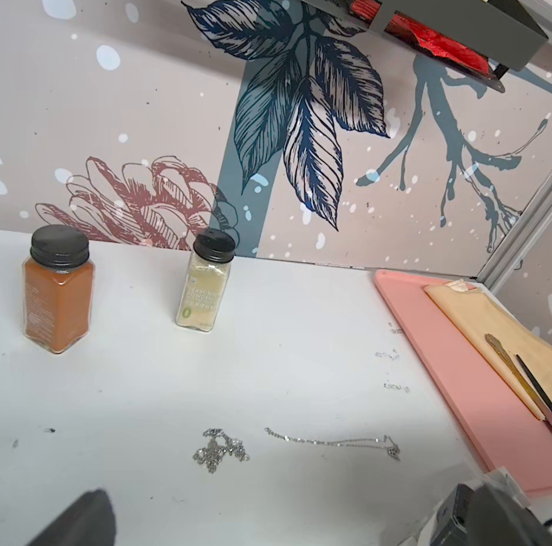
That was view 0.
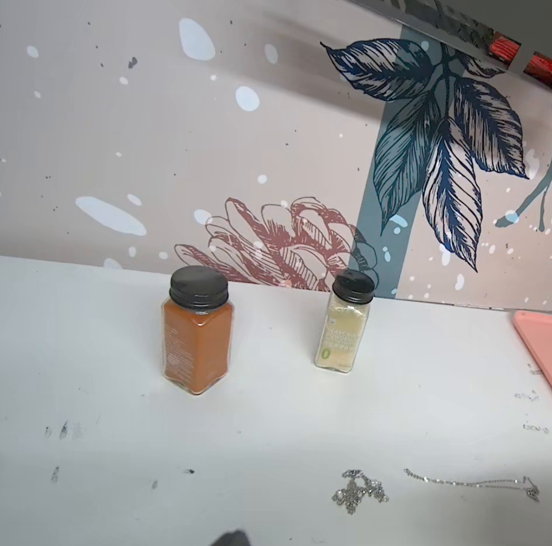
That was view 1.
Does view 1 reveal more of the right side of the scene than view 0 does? no
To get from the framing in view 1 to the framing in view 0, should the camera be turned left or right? right
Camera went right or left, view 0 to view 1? left
